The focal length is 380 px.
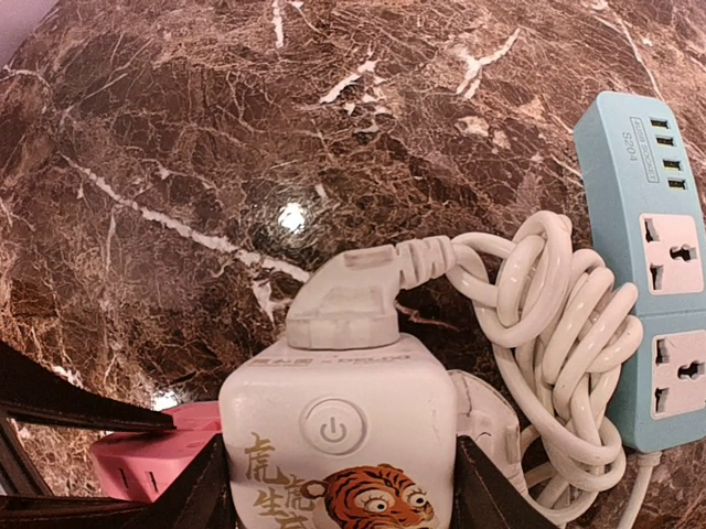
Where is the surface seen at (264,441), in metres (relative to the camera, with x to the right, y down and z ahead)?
(-0.018, 0.040, 0.079)

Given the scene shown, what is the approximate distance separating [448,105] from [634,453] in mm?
197

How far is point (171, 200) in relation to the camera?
0.620 ft

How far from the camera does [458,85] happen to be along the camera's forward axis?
176 mm

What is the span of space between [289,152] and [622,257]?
0.528ft

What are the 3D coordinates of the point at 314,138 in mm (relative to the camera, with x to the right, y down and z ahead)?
(-14, -64, 182)

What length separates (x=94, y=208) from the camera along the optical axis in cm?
19.8

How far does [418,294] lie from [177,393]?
0.411ft

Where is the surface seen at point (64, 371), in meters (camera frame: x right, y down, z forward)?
(-0.169, 0.065, 0.180)

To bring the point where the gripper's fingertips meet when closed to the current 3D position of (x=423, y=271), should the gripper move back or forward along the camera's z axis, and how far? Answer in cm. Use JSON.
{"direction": "forward", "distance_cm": 2.0}

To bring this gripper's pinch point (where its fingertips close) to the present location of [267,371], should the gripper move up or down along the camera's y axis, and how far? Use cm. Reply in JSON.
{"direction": "up", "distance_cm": 2.7}

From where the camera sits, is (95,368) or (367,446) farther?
(95,368)

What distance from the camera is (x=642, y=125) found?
0.127 metres

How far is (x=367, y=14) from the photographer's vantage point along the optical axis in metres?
0.195

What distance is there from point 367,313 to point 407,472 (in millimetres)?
44

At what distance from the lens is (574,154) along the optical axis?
0.160m

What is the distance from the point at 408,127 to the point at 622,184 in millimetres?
104

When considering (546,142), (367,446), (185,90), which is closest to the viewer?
(367,446)

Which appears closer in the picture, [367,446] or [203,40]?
[367,446]

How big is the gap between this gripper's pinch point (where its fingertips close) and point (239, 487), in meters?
0.030

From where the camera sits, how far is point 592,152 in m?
0.143

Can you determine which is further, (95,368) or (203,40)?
(203,40)

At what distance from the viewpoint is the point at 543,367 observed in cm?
11.4

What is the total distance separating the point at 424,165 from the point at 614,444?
14.5 centimetres

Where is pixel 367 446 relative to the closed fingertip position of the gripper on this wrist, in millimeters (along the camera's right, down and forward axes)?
(5, -12, -16)

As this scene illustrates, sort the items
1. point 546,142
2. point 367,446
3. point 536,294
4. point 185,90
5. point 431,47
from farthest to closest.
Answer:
point 185,90, point 431,47, point 546,142, point 536,294, point 367,446

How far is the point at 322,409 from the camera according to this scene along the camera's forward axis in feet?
0.260
